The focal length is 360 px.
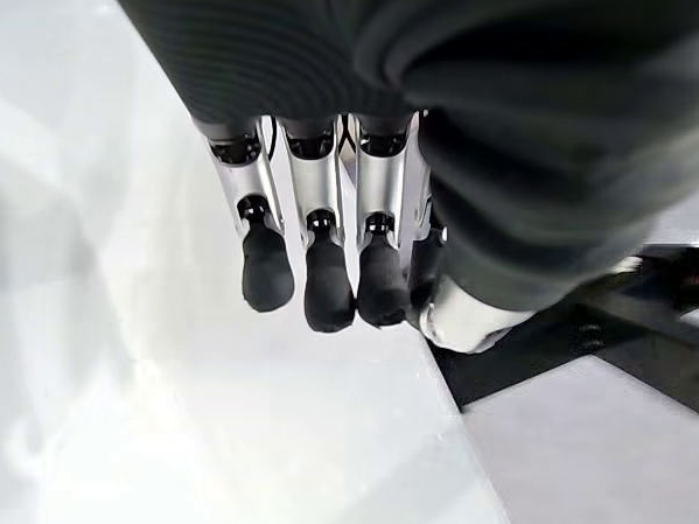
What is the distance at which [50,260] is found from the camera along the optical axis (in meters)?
0.159

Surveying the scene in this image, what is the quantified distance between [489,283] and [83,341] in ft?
0.553

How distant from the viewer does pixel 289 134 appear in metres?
0.119

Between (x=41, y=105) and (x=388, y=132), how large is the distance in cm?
15.7

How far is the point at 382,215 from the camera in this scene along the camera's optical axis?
0.465ft

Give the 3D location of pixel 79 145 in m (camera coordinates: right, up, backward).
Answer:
(-0.121, 0.052, -0.170)

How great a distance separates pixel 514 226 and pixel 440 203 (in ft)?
0.056

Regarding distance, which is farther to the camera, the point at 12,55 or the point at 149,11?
the point at 12,55

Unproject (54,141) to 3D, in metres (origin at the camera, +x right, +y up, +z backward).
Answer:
(-0.130, 0.053, -0.168)

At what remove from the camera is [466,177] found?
0.064 metres

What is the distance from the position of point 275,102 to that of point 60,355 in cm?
15.2

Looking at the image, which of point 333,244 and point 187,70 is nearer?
point 187,70

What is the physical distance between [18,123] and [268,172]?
12.0cm

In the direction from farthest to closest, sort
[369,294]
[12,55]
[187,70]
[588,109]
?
[12,55]
[369,294]
[187,70]
[588,109]

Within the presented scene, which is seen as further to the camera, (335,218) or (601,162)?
(335,218)

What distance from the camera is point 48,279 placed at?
157mm

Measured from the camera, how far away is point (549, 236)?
0.202ft

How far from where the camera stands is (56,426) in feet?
0.500

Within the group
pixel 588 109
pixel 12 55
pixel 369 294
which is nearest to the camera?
pixel 588 109

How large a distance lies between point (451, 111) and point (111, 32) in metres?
0.183

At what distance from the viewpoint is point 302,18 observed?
56 mm

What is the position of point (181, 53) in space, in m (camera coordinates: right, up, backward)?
(-0.030, 0.037, -0.068)

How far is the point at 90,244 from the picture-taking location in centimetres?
16.7
